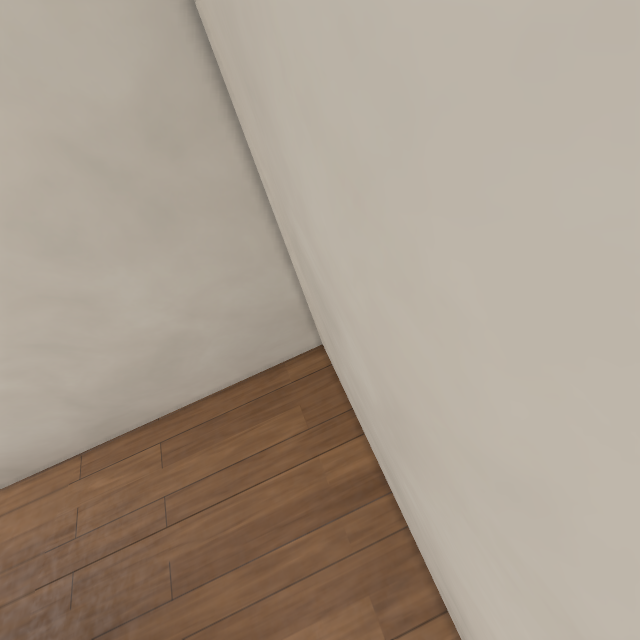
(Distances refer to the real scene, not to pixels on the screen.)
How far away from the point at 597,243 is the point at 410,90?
2.56 inches

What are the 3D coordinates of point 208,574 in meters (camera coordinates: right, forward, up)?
(-0.464, 1.193, -1.059)

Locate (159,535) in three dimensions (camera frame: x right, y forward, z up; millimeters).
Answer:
(-727, 1298, -976)

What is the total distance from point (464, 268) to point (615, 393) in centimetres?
4.9

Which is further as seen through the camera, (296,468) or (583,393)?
(296,468)

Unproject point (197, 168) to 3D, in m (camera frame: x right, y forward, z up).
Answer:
(-0.302, 0.706, 0.373)

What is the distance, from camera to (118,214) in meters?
0.718

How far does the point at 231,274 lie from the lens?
3.291 feet

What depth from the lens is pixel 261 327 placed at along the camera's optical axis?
4.289 feet

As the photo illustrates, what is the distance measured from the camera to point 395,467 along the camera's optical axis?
2.014 ft

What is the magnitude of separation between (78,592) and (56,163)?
1.709 metres

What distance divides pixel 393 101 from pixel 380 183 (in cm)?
3.5

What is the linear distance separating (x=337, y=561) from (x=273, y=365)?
0.918 m

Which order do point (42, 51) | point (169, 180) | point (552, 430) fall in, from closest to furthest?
point (552, 430) → point (42, 51) → point (169, 180)

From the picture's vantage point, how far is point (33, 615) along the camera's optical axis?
1225 mm

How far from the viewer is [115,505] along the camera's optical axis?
1396mm

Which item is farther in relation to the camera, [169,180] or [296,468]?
[296,468]

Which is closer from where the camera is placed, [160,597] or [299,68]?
[299,68]

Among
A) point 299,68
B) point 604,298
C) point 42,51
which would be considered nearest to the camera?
point 604,298

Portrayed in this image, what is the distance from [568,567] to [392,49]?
0.192 m

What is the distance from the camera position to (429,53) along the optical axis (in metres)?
0.071

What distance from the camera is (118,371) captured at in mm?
1170

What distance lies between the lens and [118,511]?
138.0 cm
